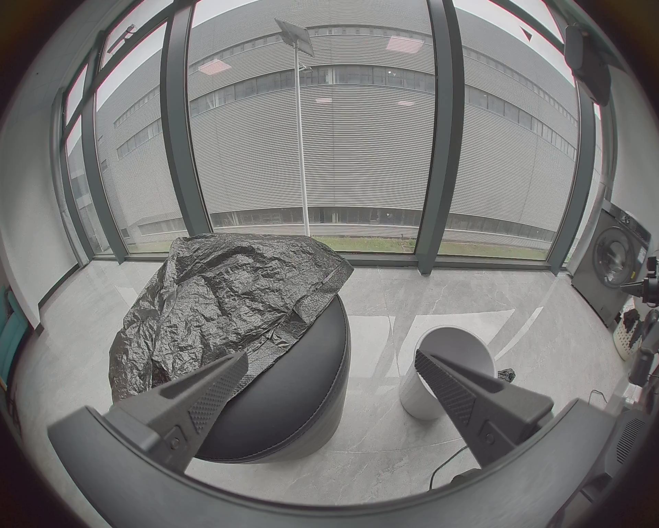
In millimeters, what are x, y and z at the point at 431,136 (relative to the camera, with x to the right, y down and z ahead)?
(519, -652, 701)

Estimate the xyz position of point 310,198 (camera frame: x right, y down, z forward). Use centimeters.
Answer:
(-10.5, -36.4, 94.6)

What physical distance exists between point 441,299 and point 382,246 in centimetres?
46.9

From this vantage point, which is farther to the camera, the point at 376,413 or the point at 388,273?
the point at 388,273

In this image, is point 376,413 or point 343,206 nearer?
point 376,413

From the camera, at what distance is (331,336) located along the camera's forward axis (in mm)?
206

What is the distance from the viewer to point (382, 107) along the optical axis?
2.151 feet

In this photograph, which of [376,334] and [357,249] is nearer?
[376,334]

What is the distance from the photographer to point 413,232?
1.015 m

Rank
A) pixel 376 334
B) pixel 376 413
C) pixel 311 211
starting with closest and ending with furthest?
1. pixel 376 413
2. pixel 376 334
3. pixel 311 211

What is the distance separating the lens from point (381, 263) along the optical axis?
3.644 feet

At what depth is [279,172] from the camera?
86.4 cm

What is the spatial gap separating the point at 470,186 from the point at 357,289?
88.0 centimetres

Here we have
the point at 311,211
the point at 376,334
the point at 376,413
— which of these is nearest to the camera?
the point at 376,413

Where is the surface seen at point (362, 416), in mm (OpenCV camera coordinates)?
(101, 465, 437)

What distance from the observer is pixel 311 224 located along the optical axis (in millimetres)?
1029

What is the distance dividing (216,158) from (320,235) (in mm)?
781

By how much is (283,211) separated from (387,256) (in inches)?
27.68

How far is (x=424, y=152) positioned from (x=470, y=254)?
74.8 centimetres

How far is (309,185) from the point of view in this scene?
2.964ft

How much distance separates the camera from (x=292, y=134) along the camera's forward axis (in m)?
0.758

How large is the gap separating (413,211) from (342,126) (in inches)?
23.33

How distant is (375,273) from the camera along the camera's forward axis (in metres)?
1.100
